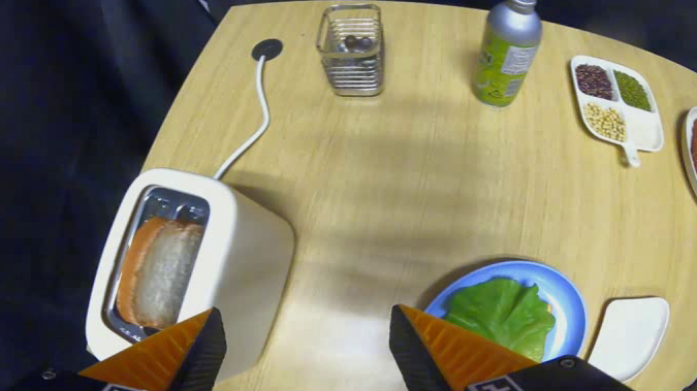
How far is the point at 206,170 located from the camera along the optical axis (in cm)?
44.8

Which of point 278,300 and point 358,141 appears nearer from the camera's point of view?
point 278,300

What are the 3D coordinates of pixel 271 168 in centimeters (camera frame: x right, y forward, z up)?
(-10.1, 43.2, 4.0)

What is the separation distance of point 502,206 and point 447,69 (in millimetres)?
234

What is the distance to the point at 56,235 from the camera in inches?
20.53

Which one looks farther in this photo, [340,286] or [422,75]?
[422,75]

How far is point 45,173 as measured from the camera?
49.5cm

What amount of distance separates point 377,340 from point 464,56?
451 millimetres

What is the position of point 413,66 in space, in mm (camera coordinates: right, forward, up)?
(99, 453, 212)

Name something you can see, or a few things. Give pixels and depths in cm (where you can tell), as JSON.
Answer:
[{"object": "wire basket", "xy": [351, 51]}, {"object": "small white tray", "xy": [630, 334]}, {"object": "white toaster", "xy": [244, 268], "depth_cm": 26.2}, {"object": "green bottle", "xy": [508, 45], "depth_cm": 28.9}, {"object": "wooden table", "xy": [399, 184], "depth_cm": 39.9}, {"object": "blue plate", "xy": [569, 310], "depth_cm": 29.5}]

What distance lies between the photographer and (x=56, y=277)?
0.51m

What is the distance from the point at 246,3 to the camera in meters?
0.76

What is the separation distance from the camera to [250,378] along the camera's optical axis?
1.123 ft

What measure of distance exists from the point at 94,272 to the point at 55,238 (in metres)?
0.14

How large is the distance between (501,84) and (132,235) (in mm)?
431

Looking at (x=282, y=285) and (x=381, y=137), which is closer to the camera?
(x=282, y=285)

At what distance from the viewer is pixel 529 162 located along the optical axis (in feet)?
1.25

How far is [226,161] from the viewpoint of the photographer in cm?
44.1
